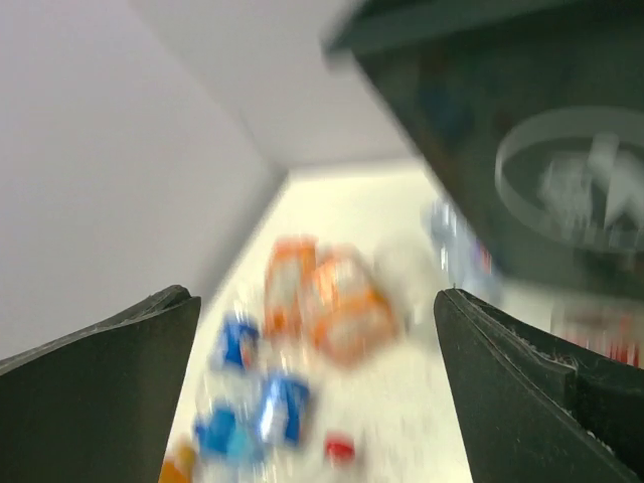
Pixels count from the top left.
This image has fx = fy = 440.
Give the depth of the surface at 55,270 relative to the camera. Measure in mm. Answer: 669 millimeters
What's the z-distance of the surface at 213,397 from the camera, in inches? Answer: 25.8 inches
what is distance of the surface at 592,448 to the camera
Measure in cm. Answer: 6.4 centimeters
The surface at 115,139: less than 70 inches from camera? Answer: yes
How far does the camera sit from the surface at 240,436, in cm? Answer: 53.5 centimeters
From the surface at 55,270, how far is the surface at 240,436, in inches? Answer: 15.4 inches
